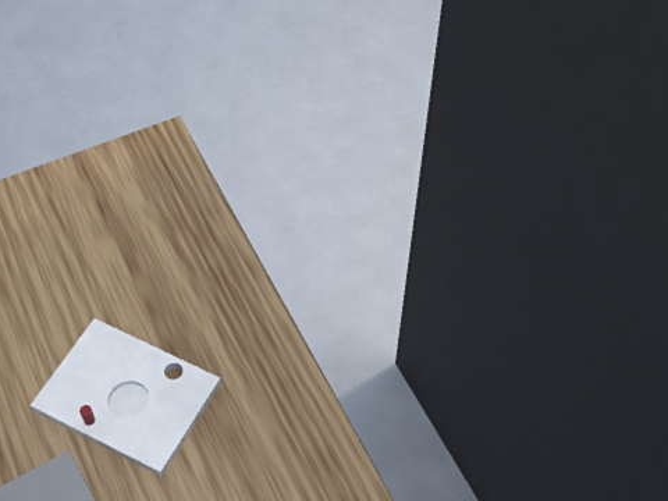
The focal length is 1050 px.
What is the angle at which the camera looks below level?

~55 deg

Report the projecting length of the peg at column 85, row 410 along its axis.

~19 mm

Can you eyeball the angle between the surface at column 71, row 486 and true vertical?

~90 deg

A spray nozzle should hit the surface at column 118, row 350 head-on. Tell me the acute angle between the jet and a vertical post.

~0 deg

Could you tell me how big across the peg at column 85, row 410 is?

~11 mm

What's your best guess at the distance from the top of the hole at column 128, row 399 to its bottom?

~7 mm

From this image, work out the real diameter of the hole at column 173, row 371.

~17 mm

